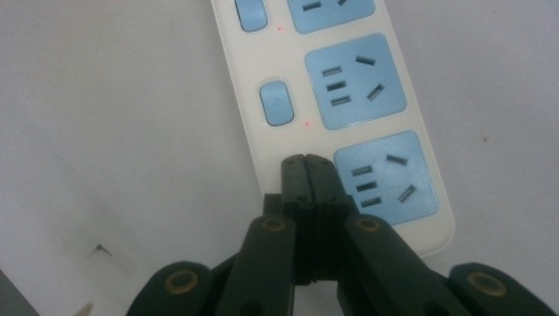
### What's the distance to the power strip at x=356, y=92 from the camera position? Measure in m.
~0.113 m

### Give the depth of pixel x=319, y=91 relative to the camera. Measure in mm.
~114 mm

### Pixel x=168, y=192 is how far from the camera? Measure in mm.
~144 mm

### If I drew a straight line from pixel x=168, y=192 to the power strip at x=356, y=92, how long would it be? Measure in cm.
~10.2 cm

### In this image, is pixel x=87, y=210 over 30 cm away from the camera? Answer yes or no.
no

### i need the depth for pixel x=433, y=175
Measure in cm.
~11.0 cm

